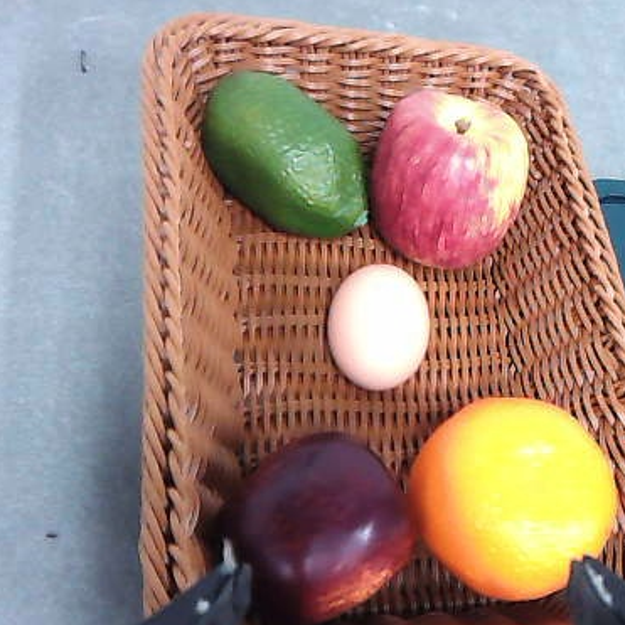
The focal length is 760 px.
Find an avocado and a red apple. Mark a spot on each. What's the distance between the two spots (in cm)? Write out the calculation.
Avocado: at (283, 152), depth ≈ 32.3 cm
Red apple: at (447, 176), depth ≈ 31.9 cm
Difference across the image ≈ 7.0 cm
Depth difference = 32.3 − 31.9 = 0.4 cm
Distance = √(difference across the image² + depth difference²) = √(7.0² + 0.4²) = 7.0 cm
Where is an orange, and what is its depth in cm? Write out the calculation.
Pixel: (514, 494)
Edges: (441, 563), (584, 427)
Size in the image = √((584 − 441)² + (563 − 427)²) = 197 px
Actual size ≈ 7.3 cm
Depth = focal length × actual size / size in the image = 760 × 7.3 / 197 = 28.2 cm
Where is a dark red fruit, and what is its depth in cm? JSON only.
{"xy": [324, 526], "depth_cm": 24.3}
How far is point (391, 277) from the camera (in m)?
0.321
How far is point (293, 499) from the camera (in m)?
0.245
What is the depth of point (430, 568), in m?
0.308
